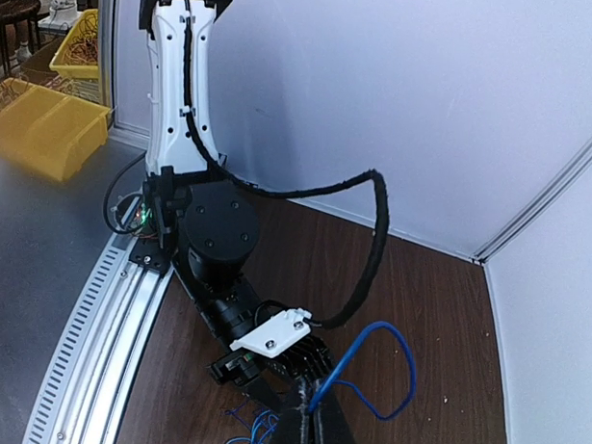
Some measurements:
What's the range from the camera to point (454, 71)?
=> It's 18.9 inches away.
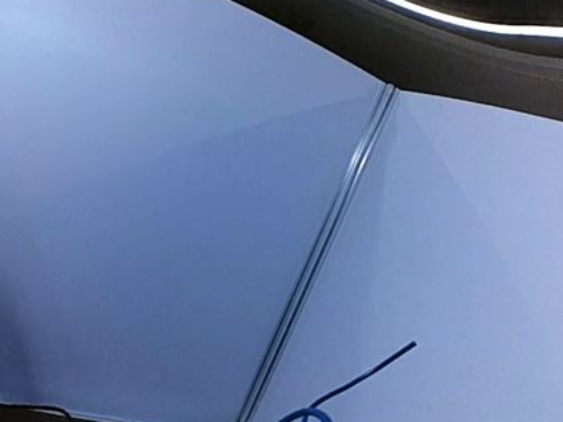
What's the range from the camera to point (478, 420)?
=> It's 21.9 inches away.
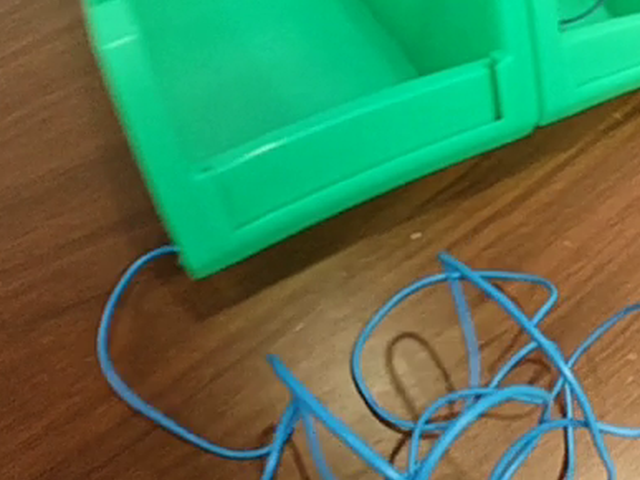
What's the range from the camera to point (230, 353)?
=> It's 6.5 inches away.
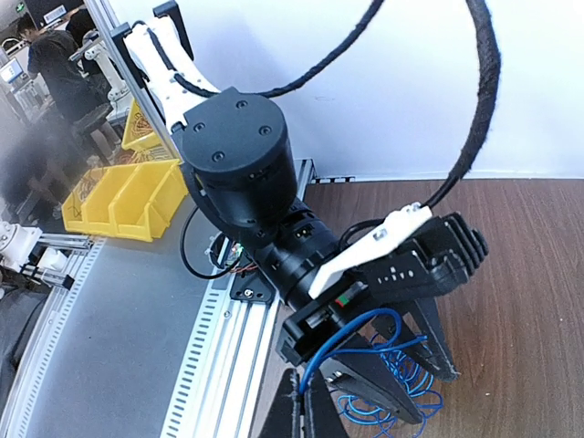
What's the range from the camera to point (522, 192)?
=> It's 17.7 inches away.
